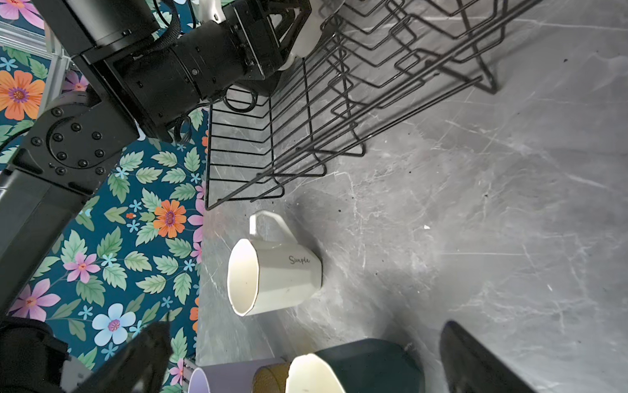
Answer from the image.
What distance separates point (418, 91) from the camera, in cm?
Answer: 31.0 centimetres
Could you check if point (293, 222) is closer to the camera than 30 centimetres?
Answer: no
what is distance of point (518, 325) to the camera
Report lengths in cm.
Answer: 23.0 centimetres
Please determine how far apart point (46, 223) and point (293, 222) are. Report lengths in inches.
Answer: 12.1 inches
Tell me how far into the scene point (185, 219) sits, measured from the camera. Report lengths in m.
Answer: 0.837 metres
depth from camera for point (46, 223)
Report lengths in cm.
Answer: 21.5 centimetres
